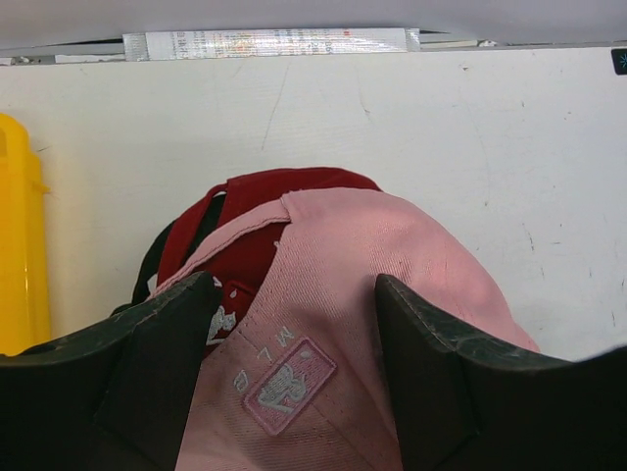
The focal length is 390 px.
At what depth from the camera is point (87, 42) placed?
1.259ft

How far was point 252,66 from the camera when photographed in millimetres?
394

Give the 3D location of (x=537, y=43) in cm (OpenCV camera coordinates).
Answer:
(29.0, -24.5, 47.6)

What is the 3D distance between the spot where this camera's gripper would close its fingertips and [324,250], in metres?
0.019

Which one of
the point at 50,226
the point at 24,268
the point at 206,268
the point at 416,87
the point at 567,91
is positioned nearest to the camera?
the point at 206,268

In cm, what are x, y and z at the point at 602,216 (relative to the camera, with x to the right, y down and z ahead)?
(35.4, -2.7, 45.4)

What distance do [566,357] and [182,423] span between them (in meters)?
0.459

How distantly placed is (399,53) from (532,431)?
0.447 meters

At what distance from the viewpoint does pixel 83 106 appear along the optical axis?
14.21 inches

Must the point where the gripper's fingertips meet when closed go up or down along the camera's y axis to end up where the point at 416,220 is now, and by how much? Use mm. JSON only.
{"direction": "up", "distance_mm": 25}

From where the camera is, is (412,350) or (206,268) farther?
(206,268)

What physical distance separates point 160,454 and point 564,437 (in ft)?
0.307

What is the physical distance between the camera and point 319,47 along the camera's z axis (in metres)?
0.420

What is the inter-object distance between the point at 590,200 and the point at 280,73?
0.390m

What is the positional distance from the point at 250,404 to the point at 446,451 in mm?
78

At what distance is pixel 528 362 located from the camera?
0.065 m

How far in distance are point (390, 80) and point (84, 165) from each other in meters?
0.324

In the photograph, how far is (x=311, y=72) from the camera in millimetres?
405

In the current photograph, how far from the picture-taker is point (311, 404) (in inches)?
5.28

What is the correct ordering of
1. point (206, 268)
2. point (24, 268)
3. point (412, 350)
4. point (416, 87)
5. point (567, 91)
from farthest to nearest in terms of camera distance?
point (567, 91), point (416, 87), point (24, 268), point (206, 268), point (412, 350)

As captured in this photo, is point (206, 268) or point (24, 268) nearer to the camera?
point (206, 268)

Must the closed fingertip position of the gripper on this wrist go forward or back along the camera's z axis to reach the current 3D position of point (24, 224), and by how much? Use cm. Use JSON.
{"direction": "forward", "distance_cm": 14.0}

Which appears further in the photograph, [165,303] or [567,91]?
[567,91]

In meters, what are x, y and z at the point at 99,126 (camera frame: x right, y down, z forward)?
(-0.196, -0.107, 0.362)

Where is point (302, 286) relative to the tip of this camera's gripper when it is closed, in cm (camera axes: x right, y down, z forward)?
(0.4, 0.0, -1.3)

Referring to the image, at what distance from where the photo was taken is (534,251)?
1.419ft

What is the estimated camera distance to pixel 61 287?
34.3 cm
